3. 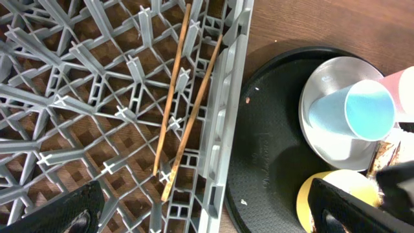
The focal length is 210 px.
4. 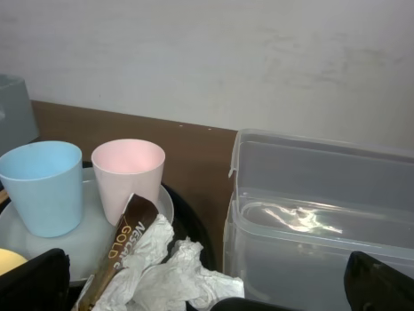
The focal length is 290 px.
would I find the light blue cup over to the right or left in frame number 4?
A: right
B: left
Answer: B
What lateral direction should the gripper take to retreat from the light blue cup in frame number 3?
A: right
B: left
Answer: B
